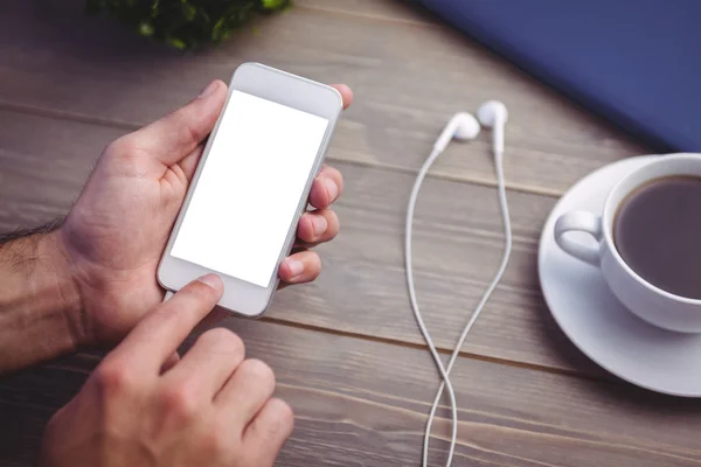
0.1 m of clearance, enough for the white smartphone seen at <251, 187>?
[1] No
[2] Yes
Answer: [2]
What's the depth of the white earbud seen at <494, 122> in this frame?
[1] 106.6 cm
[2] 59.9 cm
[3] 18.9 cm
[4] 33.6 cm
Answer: [2]
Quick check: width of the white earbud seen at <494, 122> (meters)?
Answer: 0.014 m.
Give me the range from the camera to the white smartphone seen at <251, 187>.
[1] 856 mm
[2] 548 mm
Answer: [2]
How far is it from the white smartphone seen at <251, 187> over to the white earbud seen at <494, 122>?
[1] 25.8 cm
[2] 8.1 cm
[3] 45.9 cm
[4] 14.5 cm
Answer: [4]
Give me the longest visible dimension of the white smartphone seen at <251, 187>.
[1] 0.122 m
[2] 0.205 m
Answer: [1]
